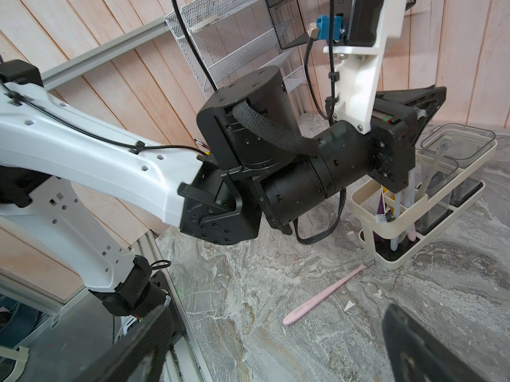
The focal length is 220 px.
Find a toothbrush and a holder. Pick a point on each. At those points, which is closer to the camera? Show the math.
Toothbrush: at (323, 293), depth ≈ 37.6 cm
Holder: at (405, 211), depth ≈ 29.9 cm
Compare the depths: 29.9 < 37.6
Closer to the camera: holder
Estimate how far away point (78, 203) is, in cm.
31.3
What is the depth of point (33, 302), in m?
0.61
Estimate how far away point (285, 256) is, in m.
0.47
